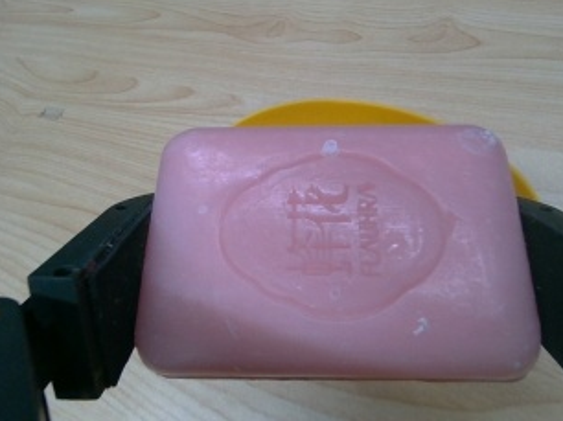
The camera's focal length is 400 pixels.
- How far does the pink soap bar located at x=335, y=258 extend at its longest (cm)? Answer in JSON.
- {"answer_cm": 7.4}
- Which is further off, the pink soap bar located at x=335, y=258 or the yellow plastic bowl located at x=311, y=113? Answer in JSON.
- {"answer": "yellow plastic bowl"}
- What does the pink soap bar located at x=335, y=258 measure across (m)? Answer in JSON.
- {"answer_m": 0.048}
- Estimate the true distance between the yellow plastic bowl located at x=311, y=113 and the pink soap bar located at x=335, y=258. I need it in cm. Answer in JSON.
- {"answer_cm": 9.9}
